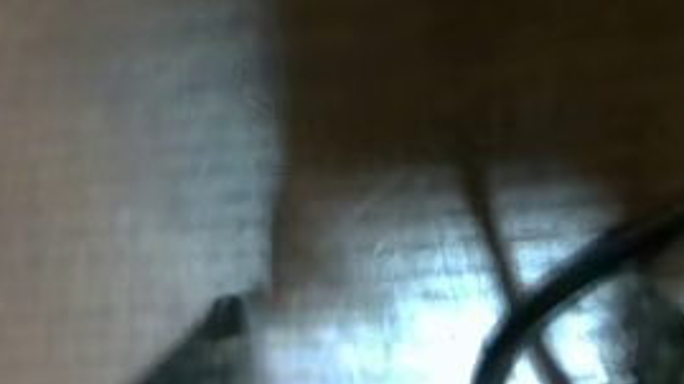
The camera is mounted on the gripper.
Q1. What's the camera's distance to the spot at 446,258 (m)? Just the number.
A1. 0.100

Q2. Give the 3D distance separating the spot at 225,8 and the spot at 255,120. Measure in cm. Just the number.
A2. 1.3

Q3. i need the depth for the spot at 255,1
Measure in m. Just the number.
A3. 0.091

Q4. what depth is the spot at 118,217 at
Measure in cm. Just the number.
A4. 10.7

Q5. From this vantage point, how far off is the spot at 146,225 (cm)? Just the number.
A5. 10.7

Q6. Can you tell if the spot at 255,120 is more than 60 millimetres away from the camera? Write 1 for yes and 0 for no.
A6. 1

